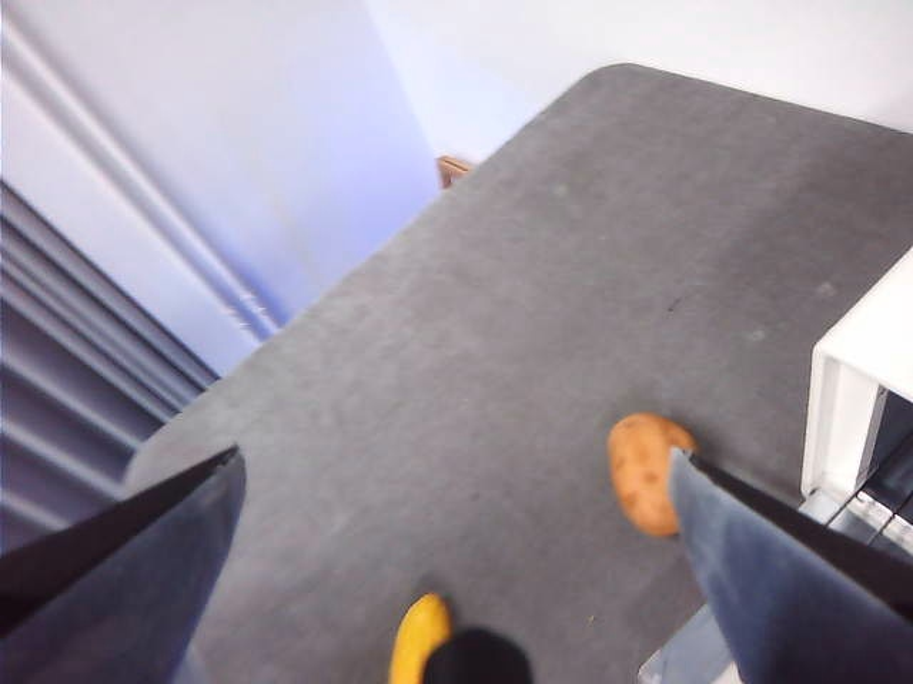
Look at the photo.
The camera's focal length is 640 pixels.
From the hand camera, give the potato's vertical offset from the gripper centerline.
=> down: 17.0 cm
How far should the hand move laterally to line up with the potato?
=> right: 12.1 cm
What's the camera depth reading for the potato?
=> about 43.7 cm
